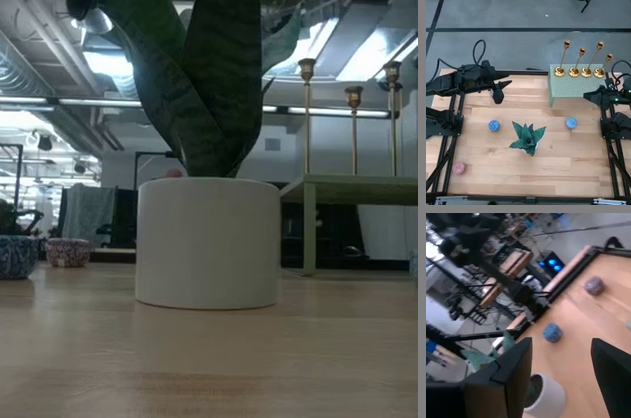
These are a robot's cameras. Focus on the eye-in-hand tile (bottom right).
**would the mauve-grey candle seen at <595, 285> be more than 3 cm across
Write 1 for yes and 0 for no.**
1

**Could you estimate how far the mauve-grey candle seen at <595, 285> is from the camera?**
0.59 m.

